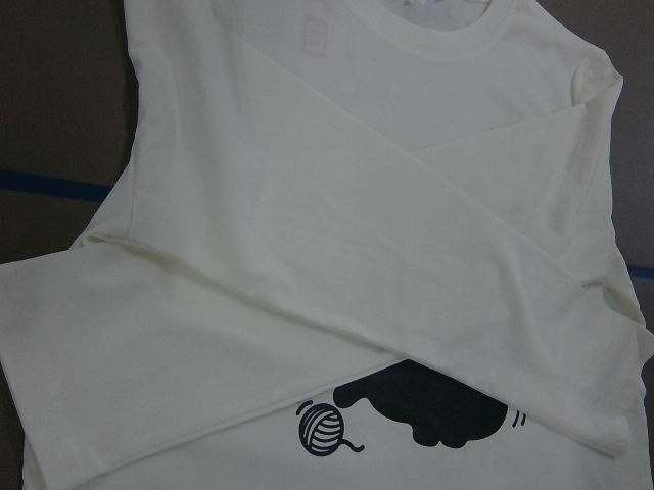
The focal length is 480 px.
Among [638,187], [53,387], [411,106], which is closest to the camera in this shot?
[53,387]

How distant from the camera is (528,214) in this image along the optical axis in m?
0.406

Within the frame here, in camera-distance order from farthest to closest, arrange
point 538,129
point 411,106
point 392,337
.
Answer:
point 538,129, point 411,106, point 392,337

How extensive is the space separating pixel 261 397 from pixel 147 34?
230mm

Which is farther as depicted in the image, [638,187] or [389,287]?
[638,187]

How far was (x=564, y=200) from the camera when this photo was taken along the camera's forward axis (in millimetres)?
428

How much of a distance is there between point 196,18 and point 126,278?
16.9 centimetres

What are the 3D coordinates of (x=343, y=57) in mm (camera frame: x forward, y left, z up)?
(344, -12, 138)

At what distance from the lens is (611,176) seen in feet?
1.511

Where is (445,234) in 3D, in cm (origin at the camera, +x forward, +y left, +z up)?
(36.3, -9.0, 1.0)

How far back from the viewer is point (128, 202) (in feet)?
0.881

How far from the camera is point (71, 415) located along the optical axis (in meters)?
0.242

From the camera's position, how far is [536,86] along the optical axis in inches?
16.98

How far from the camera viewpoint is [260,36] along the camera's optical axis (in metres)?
0.318

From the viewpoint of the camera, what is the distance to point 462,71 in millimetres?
394

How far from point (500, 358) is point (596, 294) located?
0.428ft

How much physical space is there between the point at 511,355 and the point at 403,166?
0.173 meters

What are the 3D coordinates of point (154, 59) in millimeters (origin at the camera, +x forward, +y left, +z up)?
(286, 104, 113)

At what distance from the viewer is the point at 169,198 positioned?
0.914 feet

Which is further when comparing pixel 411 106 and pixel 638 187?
pixel 638 187

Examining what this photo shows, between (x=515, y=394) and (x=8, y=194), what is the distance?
1.204 ft

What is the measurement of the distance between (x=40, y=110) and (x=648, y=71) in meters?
0.577

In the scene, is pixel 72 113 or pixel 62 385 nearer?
pixel 62 385
